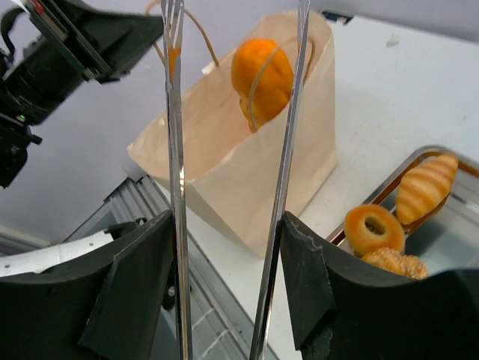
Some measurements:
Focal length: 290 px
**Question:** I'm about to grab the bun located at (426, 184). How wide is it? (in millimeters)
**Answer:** 70 mm

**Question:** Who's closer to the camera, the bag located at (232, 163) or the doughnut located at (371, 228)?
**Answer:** The bag

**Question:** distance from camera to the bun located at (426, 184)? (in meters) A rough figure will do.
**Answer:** 0.46 m

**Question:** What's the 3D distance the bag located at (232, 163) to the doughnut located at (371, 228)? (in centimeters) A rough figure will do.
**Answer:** 29 cm

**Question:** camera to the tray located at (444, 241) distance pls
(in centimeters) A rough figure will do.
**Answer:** 45 cm

